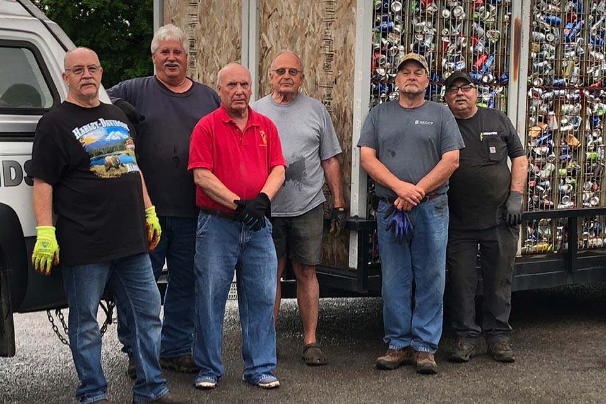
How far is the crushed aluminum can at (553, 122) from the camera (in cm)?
744.9
